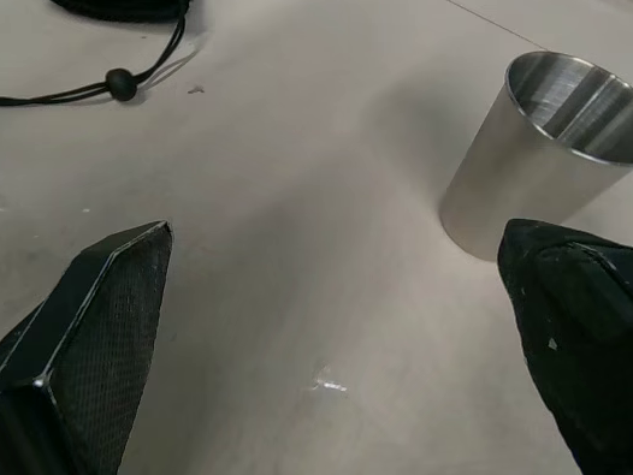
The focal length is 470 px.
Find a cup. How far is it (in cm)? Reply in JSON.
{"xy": [551, 156], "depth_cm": 16.7}
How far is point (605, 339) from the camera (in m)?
0.07
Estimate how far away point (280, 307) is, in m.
0.18
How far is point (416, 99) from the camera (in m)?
0.28
